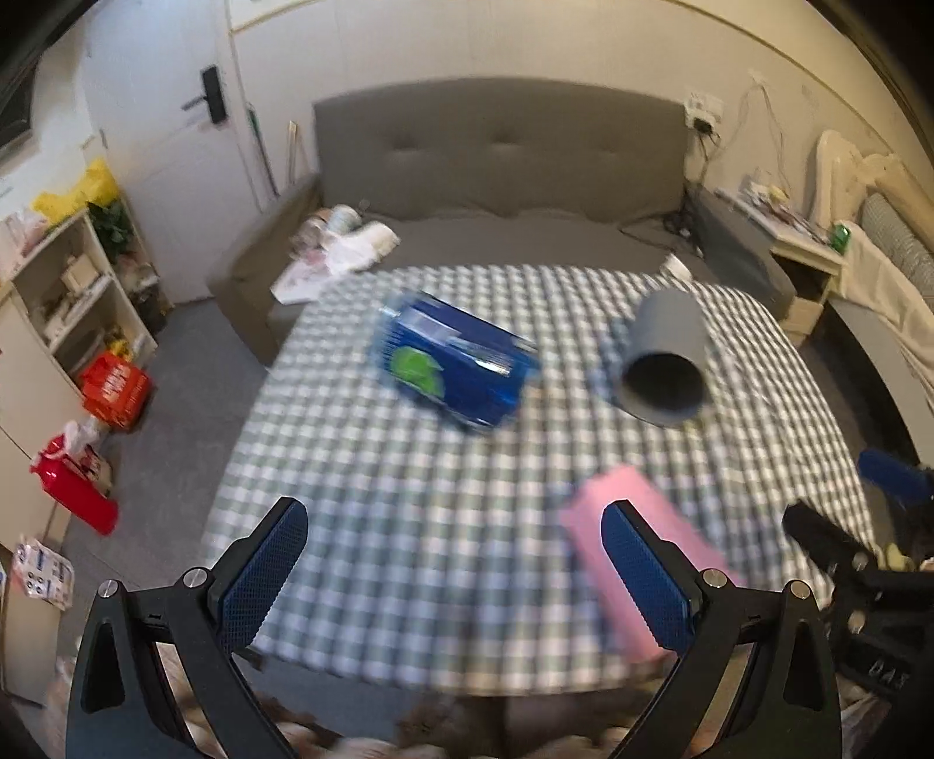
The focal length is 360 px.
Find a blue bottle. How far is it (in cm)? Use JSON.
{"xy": [456, 364], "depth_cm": 21.7}
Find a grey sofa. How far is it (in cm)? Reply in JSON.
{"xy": [497, 174], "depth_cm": 90.0}
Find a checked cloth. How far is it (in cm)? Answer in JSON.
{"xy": [408, 497], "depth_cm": 22.5}
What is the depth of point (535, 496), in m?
0.22
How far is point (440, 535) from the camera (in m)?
0.21
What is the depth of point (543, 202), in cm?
94.2
